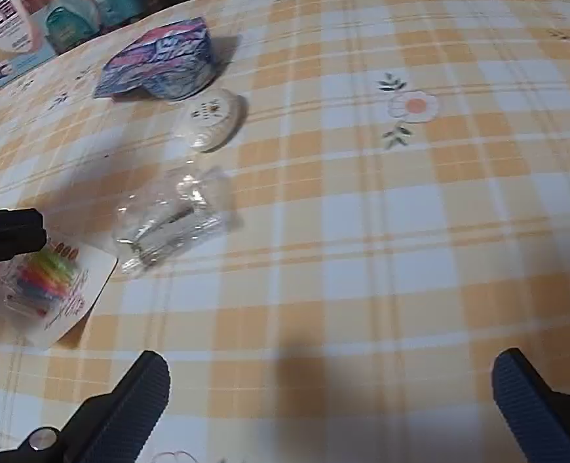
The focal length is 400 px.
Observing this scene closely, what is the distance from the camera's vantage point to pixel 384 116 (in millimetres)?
219

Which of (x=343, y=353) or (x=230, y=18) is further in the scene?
(x=230, y=18)

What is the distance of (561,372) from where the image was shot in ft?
0.392

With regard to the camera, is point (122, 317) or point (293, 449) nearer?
point (293, 449)

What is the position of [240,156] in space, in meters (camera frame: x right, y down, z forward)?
(-0.026, -0.044, 0.232)

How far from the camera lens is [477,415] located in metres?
0.123

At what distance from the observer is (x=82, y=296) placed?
0.207 m

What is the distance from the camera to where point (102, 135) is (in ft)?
0.975

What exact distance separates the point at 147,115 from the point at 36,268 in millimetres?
144

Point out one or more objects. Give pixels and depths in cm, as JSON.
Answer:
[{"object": "checked bench", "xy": [463, 151], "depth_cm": 19.1}]

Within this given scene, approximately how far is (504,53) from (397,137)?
0.385 feet

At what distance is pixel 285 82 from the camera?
26.4 centimetres

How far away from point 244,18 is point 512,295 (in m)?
0.339

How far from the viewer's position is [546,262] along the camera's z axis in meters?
0.145

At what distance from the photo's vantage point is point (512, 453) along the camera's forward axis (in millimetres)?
110

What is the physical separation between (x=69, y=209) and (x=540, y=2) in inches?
16.47

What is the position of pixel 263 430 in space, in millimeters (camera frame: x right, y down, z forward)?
(-10, 77, 143)

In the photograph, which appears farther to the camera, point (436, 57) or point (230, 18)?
point (230, 18)
